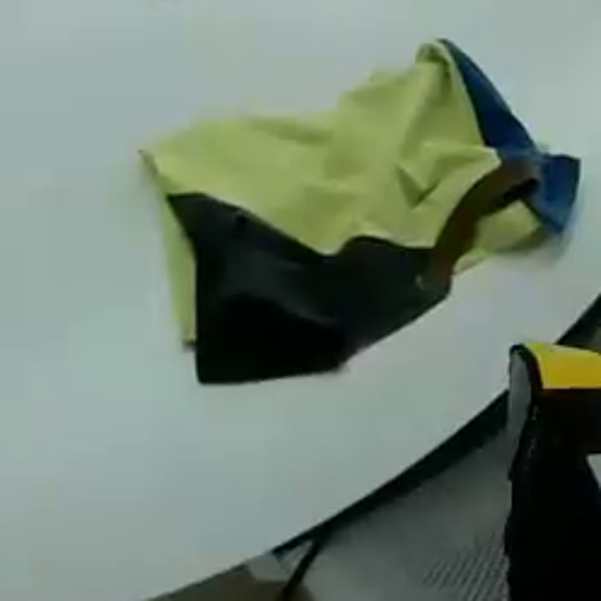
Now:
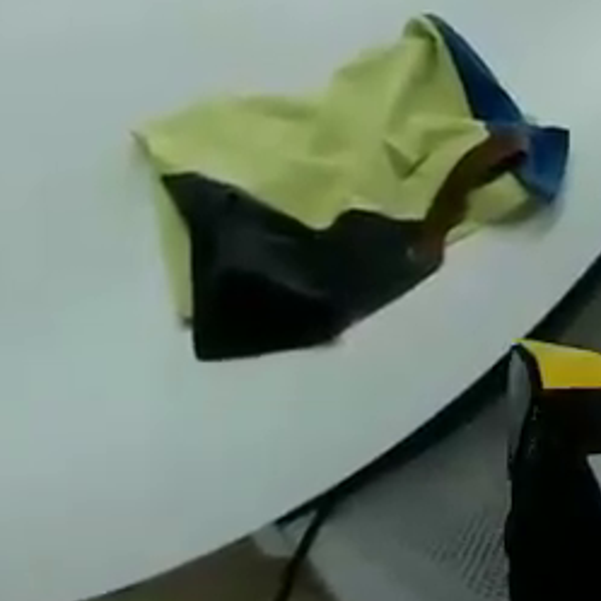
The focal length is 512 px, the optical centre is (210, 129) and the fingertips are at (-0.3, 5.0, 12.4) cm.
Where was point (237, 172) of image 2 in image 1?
[246, 195]
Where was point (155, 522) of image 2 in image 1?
[150, 546]
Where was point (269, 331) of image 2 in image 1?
[275, 357]
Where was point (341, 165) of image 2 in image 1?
[352, 190]
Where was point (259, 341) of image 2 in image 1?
[264, 366]
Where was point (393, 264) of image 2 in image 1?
[402, 292]
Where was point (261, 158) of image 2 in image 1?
[271, 180]
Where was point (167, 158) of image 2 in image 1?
[174, 177]
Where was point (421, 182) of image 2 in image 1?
[431, 209]
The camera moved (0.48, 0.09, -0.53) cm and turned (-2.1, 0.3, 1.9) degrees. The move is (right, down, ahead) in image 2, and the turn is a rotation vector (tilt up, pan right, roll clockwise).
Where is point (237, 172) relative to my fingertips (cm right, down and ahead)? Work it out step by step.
Same point in image 1: (246, 195)
Lens distortion: small
With the camera's turn undone = (246, 195) rotated by (2.1, -0.3, -1.9) degrees = (245, 175)
Disparity in x = 245 - 237 = 8 px, too small to triangulate
Depth by eye ≈ 35.5 cm
Right of the camera = (x - centre x) · depth / focal length = (237 - 210) · 35.5 / 512 = 1.9 cm
Down from the camera = (y - centre y) · depth / focal length = (172 - 129) · 35.5 / 512 = 3.0 cm
Offset = (right, down, depth) - fingertips = (1.9, 3.0, 35.5) - (-0.3, 5.0, 12.4) = (2.2, -2.0, 23.1) cm
If I closed now, would that point be between the fingertips? no
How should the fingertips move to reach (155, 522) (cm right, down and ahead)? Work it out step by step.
Same point in image 1: (150, 546)
Lens distortion: too large to triangulate
Depth by eye ≈ 20.9 cm
Right of the camera ≈ -2.9 cm
Down from the camera ≈ 20.6 cm
Offset = (right, down, depth) - fingertips = (-2.9, 20.6, 20.9) - (-0.3, 5.0, 12.4) = (-2.6, 15.6, 8.5) cm
If I closed now, would that point be between the fingertips? no
